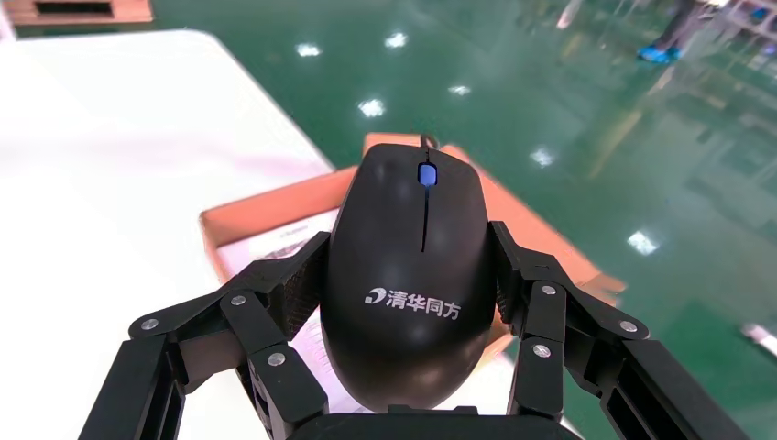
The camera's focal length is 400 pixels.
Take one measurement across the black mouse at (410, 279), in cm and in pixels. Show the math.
Physical size ≈ 5.7 cm
Opposite edges: (327, 272), (495, 288)
Size in pixels = √((495 − 327)² + (288 − 272)²) = 169 px
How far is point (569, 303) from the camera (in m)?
0.115
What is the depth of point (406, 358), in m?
0.117
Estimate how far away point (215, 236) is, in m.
0.387
